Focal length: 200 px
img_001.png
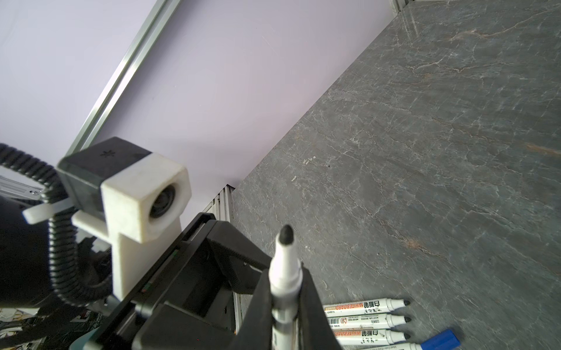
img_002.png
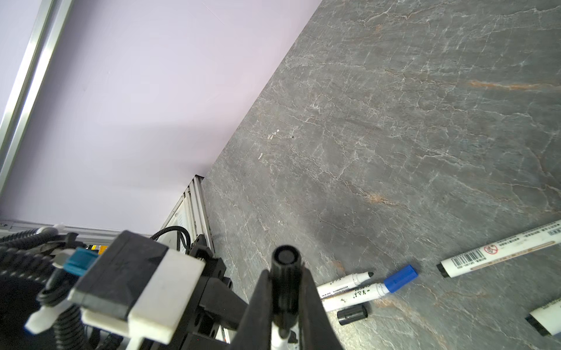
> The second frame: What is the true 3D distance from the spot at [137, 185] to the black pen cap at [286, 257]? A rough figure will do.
roughly 673 mm
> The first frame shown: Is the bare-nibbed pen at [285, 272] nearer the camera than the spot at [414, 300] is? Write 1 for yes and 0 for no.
1
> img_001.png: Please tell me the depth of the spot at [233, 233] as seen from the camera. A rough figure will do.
roughly 160 mm
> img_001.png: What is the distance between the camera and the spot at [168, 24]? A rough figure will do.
roughly 424 mm
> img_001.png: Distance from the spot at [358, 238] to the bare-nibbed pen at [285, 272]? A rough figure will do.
roughly 278 mm
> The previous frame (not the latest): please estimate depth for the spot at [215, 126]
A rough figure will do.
roughly 566 mm
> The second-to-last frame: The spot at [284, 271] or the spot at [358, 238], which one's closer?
the spot at [284, 271]
